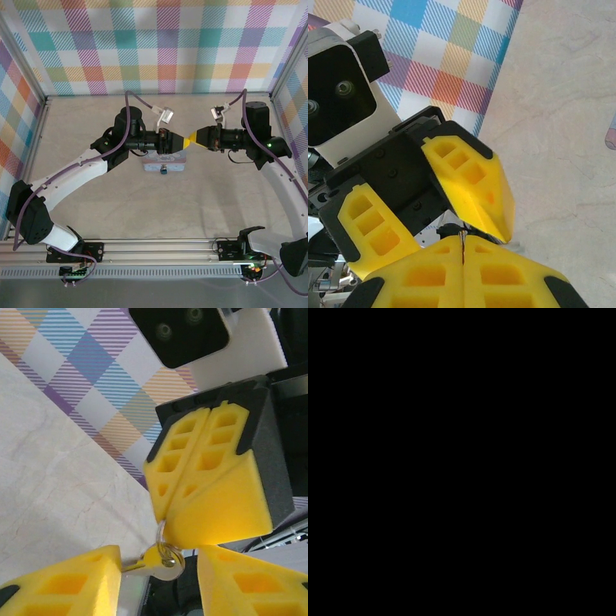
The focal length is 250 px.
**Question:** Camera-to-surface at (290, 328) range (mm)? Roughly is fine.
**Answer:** 163 mm.

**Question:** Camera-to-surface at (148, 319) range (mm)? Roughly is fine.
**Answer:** 124 mm.

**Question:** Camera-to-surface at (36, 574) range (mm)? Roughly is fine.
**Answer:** 69 mm.

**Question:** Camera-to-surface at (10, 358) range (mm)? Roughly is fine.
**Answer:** 642 mm.

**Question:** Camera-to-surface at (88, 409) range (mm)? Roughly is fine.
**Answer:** 668 mm.

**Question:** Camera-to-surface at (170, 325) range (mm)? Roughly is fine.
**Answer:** 124 mm.

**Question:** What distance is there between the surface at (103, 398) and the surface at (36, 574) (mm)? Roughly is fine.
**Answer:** 616 mm.

